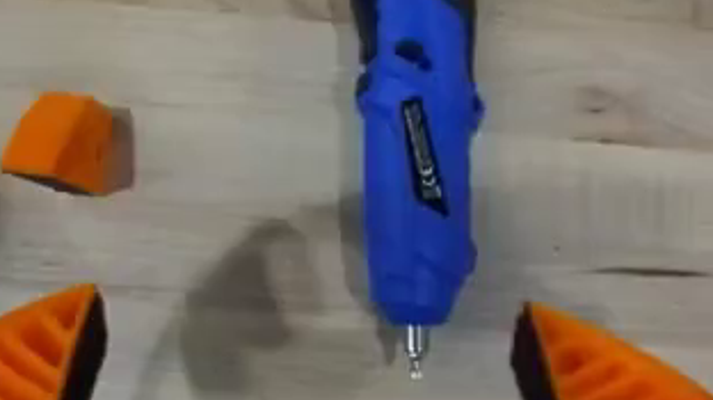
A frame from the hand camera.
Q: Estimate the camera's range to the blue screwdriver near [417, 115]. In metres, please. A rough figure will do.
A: 0.35m from the camera.
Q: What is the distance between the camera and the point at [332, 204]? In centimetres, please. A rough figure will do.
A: Depth: 39cm.
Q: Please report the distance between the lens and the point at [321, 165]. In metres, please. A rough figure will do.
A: Depth: 0.39m.
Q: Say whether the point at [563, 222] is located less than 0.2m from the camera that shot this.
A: no
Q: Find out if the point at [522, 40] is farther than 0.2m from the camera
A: yes
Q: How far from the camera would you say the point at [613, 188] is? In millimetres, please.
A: Somewhere near 403mm.
